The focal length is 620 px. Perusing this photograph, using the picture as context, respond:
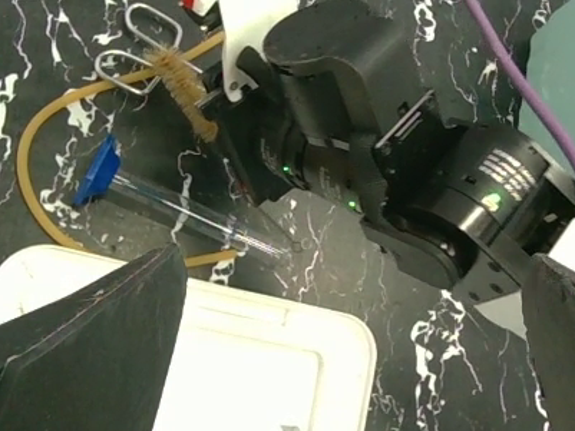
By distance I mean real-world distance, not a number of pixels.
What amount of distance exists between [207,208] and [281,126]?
16.5 cm

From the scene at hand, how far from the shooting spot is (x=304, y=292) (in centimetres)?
53.1

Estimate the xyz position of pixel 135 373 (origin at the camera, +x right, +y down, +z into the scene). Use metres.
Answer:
(-0.028, 0.030, 0.123)

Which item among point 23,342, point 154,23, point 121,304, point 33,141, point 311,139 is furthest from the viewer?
point 154,23

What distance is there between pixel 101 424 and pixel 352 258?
0.450m

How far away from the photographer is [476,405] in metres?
0.562

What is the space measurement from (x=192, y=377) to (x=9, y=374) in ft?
1.377

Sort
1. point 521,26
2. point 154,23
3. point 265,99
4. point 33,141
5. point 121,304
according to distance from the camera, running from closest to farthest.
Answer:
point 121,304
point 265,99
point 33,141
point 154,23
point 521,26

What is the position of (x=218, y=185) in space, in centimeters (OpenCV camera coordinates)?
(-5.5, -2.5, 52.4)

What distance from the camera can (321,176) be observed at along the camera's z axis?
0.347 metres

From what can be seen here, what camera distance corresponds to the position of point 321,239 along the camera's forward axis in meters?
0.544

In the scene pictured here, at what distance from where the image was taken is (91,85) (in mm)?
502

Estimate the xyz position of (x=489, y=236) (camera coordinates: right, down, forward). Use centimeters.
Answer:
(9.2, 1.0, 27.3)

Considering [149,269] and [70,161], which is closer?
[149,269]

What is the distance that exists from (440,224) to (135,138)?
306mm

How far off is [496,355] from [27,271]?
410 millimetres

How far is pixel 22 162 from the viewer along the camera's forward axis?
18.78 inches

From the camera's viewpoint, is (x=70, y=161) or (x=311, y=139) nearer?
(x=311, y=139)

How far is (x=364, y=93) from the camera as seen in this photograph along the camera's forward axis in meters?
0.276

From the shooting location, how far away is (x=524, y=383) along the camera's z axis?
1.912 ft

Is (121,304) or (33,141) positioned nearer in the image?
(121,304)

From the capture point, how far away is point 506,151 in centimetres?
28.7

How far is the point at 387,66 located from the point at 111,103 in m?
0.297
